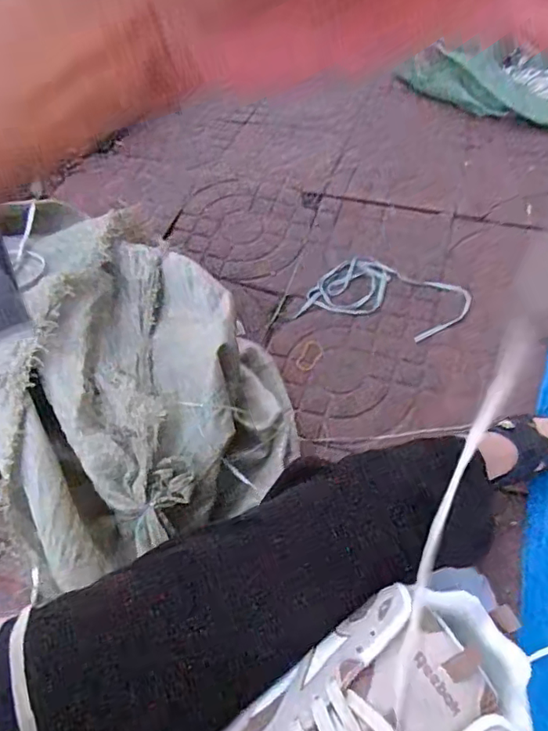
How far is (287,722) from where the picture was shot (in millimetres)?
306

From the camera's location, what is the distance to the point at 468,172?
110.8 centimetres

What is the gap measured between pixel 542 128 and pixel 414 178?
0.342 metres

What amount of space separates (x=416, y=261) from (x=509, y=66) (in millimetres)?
637

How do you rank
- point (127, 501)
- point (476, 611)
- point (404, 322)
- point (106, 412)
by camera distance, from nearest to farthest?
point (476, 611), point (127, 501), point (106, 412), point (404, 322)

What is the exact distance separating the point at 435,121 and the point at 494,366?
706 millimetres

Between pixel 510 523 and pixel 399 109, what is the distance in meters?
0.990

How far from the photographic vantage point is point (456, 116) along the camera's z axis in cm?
126.6

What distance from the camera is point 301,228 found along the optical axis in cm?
102.3

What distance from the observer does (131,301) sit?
2.531ft

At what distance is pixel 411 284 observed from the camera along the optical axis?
36.77 inches

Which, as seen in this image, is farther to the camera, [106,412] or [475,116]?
[475,116]

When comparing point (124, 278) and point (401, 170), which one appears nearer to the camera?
point (124, 278)

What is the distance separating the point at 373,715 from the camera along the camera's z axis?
0.300 metres

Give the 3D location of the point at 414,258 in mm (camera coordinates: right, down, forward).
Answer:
(245, -187, 959)

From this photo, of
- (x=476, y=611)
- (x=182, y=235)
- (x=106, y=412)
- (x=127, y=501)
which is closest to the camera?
(x=476, y=611)

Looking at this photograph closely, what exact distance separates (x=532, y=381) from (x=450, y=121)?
73.8 cm

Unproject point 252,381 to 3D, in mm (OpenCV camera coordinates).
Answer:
(-30, 23, 776)

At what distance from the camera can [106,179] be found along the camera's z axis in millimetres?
1118

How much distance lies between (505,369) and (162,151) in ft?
2.644

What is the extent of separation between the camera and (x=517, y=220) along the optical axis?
3.290 feet

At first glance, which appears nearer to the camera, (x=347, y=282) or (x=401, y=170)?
(x=347, y=282)

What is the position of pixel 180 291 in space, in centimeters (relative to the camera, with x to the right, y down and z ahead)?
(-13.4, -10.6, 78.7)
